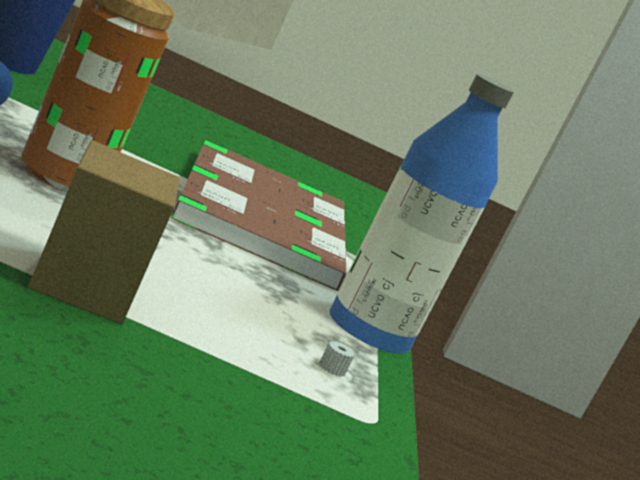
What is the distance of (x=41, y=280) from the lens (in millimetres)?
719

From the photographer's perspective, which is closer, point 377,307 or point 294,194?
point 377,307

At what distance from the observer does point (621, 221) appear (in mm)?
3119

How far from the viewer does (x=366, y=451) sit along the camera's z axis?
723 millimetres

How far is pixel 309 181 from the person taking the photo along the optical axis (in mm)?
1254

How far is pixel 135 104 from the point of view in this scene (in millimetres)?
896

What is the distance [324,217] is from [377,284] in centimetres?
21.8

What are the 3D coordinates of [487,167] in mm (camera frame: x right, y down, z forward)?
(120, -52, 859)

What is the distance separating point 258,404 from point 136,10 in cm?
31.2

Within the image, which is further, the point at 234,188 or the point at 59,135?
the point at 234,188

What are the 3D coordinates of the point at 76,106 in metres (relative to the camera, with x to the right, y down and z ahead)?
(-0.177, -0.097, 0.876)

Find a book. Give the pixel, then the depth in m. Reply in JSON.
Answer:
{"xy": [265, 215], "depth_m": 1.012}

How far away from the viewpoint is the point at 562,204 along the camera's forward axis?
3.114 meters

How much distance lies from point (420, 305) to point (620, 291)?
2.397 metres

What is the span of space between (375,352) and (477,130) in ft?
0.581

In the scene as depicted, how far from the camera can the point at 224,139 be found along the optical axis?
1258mm

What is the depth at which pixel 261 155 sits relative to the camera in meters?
1.265

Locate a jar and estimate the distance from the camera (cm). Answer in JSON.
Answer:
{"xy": [96, 84], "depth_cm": 87.1}

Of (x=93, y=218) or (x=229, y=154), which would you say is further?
(x=229, y=154)
